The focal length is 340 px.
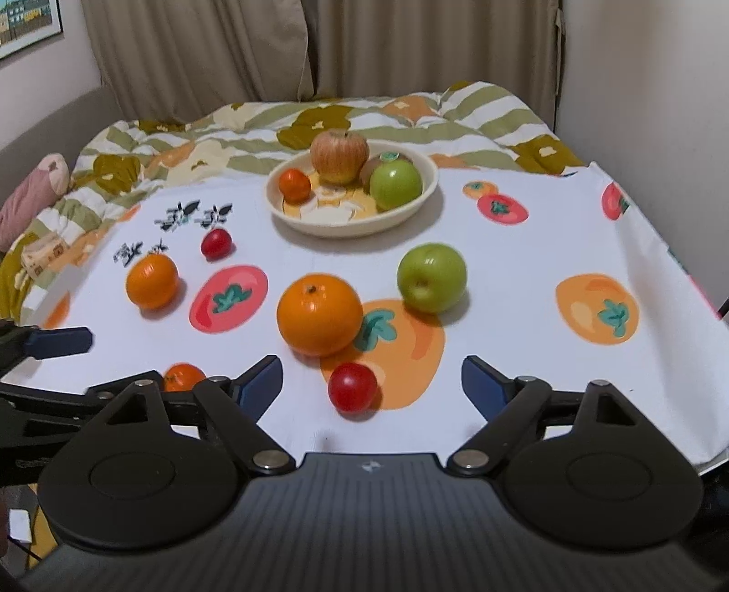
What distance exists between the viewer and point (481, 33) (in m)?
1.049

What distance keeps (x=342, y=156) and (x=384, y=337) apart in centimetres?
21.7

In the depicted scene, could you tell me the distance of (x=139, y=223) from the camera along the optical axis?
0.413 m

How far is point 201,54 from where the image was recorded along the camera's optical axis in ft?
3.634

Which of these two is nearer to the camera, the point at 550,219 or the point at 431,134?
the point at 550,219

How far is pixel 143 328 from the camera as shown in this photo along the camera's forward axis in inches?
10.79

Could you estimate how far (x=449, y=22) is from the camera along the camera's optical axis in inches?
40.55

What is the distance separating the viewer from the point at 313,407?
21.6 centimetres

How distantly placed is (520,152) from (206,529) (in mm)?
989

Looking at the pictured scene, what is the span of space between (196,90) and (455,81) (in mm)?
1190

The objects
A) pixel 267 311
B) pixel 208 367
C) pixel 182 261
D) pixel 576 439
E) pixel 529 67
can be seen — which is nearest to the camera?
pixel 576 439

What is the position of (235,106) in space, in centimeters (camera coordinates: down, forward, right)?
(-73.8, 122.6, -56.5)

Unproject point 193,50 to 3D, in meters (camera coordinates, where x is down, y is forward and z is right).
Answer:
(-1.019, 1.099, -0.778)

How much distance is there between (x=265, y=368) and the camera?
0.373 feet

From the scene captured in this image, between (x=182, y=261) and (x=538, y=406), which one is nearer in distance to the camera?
(x=538, y=406)

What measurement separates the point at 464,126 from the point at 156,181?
37.57 inches

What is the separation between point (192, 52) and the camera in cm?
110.7

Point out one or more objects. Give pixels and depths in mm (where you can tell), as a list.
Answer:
- tabletop [523,291]: 272 mm
- bowl [428,180]
